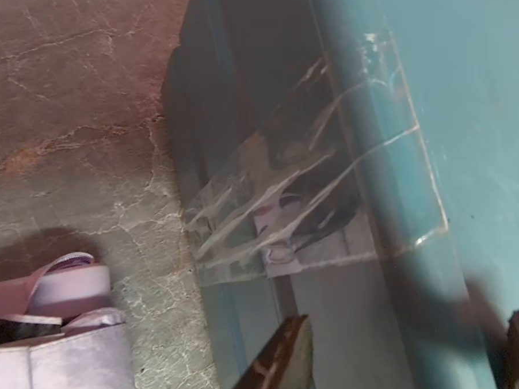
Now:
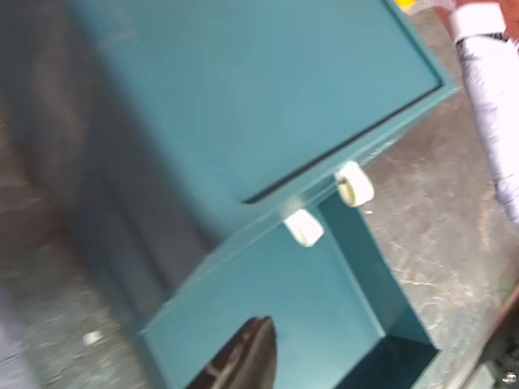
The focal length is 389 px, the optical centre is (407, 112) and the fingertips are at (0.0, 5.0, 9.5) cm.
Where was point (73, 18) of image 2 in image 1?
[376, 169]
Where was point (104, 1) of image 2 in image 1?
[420, 151]
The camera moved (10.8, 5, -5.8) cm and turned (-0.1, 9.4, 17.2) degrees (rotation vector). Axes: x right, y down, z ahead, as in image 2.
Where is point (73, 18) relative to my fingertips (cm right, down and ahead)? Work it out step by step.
Same point in image 1: (376, 169)
Lens distortion: small
With the camera's turn undone = (376, 169) rotated by (0.1, -9.4, -17.2) degrees = (330, 186)
Parallax in x = 330 − 73 = 257 px
Pixels from centre = 330 − 407 = -77 px
Depth = (focal length × move right − pixels from centre × move ahead) / parallax = (389 × 10.8 − (-77) × (-5.8)) / 257 = (4201.2 − 446.6) / 257 = 3754.6 / 257 = 14.6 cm
Right of the camera = (x − centre x) × depth / focal length = (73 − 407) × 14.6 / 389 = -12.5 cm
Down from the camera = (y − centre y) × depth / focal length = (18 − 112) × 14.6 / 389 = -3.5 cm
From the fingertips = (right, down, depth) − fingertips = (-12.5, -3.5, 14.6) − (0.0, 5.0, 9.5) = (-12.5, -8.5, 5.1) cm
Is that point where the fingertips would close? no
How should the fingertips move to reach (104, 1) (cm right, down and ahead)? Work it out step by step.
Same point in image 1: (420, 151)
Lens distortion: small
With the camera's turn undone = (420, 151) rotated by (0.1, -9.4, -17.2) degrees = (368, 154)
Parallax in x = 368 − 104 = 264 px
Pixels from centre = 368 − 407 = -39 px
Depth = (focal length × move right − pixels from centre × move ahead) / parallax = (389 × 10.8 − (-39) × (-5.8)) / 264 = (4201.2 − 226.2) / 264 = 3975 / 264 = 15.1 cm
Right of the camera ≈ -11.8 cm
Down from the camera ≈ -4.1 cm
From the fingertips = (right, down, depth) − fingertips = (-11.8, -4.1, 15.1) − (0.0, 5.0, 9.5) = (-11.8, -9.1, 5.6) cm
Is that point where the fingertips would close? no
